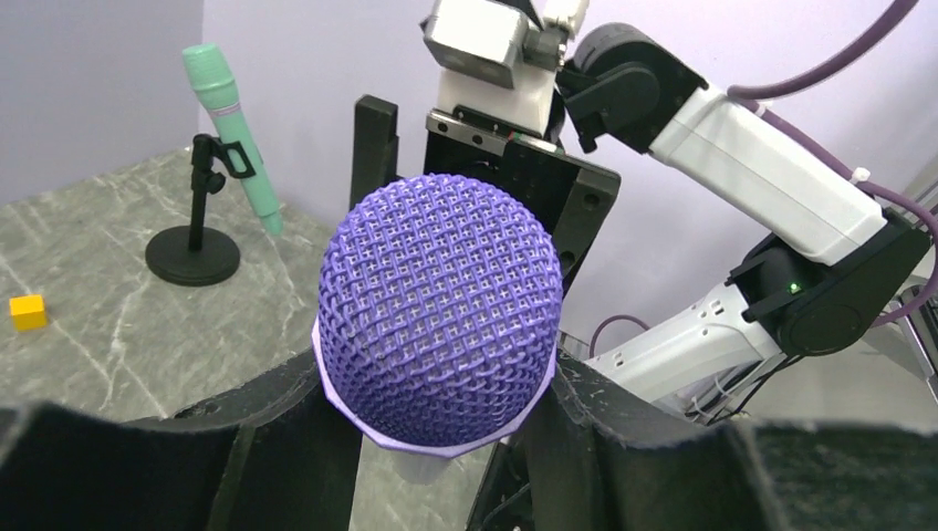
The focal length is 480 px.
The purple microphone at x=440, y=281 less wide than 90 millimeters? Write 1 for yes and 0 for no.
1
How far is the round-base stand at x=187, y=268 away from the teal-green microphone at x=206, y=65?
Just about 265 millimeters.
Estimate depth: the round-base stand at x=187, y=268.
Depth: 626 millimeters.
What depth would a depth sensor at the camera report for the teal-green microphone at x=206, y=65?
500 millimeters from the camera.
